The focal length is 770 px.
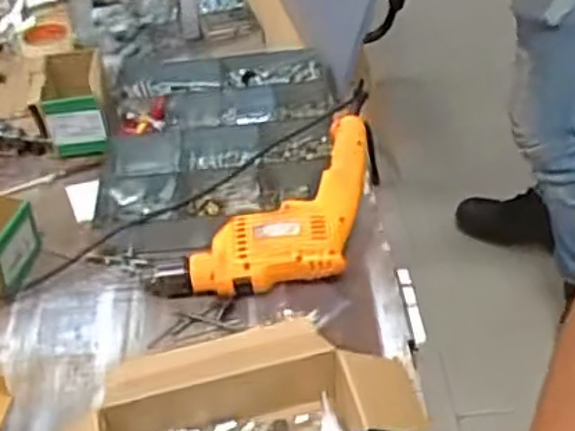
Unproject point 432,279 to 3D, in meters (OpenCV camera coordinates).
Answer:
(0.323, 0.141, 1.718)

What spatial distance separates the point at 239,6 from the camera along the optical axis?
53.66 inches

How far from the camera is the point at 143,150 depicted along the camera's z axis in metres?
1.090

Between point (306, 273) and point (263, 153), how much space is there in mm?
208

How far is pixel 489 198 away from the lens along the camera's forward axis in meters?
1.806

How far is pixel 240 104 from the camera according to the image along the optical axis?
1.109 m

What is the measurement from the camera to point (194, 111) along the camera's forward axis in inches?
44.64

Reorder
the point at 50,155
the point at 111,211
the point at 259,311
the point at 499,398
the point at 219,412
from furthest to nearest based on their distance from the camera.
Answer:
the point at 499,398
the point at 50,155
the point at 111,211
the point at 259,311
the point at 219,412

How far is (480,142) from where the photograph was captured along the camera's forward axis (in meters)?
1.718

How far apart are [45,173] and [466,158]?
39.15 inches

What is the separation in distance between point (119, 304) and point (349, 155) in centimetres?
31.4

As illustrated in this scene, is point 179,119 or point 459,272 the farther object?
point 459,272

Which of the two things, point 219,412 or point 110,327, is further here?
point 110,327

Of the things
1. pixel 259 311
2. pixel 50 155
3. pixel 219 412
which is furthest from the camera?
pixel 50 155

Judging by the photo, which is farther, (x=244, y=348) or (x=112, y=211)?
(x=112, y=211)

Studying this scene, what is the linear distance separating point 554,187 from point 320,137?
522 mm

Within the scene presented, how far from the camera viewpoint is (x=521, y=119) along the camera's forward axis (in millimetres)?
1296

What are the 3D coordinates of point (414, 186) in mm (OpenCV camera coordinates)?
(291, -66, 1768)

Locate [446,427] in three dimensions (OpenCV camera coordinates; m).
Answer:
(0.294, 0.391, 1.429)

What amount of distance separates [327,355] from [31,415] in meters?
0.304

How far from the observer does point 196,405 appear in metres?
0.720

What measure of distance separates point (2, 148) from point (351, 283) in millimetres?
546

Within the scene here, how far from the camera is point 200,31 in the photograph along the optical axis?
1293 mm
